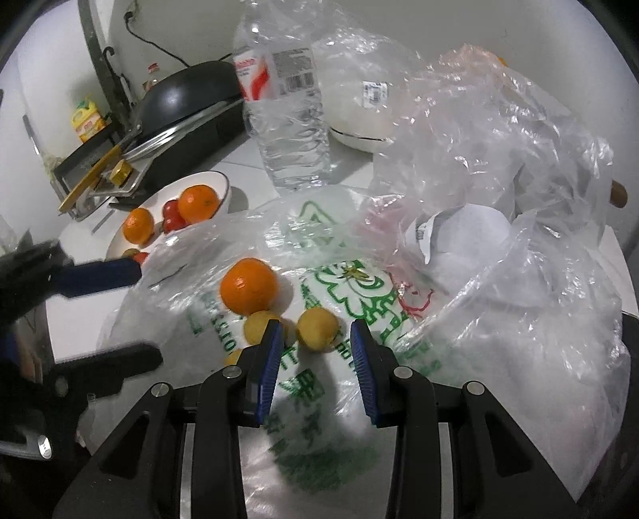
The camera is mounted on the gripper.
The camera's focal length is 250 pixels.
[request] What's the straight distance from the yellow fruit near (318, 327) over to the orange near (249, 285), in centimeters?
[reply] 4.9
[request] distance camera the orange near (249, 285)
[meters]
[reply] 0.145
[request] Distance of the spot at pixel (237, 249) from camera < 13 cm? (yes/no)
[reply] No.
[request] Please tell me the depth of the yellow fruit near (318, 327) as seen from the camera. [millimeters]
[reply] 131
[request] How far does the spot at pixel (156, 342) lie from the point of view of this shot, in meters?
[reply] 0.156
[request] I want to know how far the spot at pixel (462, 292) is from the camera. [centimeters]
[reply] 10.3
